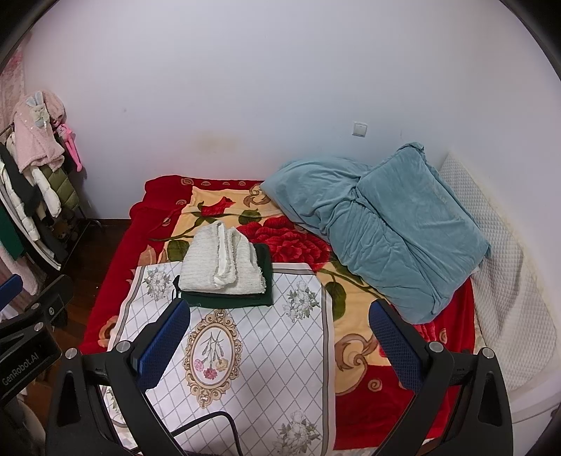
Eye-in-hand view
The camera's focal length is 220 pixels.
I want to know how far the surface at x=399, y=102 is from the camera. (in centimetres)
101.5 cm

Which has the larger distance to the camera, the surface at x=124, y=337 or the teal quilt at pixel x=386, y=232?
The teal quilt at pixel x=386, y=232

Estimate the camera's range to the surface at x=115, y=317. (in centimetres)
71.2 cm

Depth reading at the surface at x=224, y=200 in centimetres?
130.8 cm

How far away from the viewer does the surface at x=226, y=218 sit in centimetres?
121.0 cm

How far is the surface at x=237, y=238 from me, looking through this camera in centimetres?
82.5 cm

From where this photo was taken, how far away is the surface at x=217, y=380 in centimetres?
63.8 cm

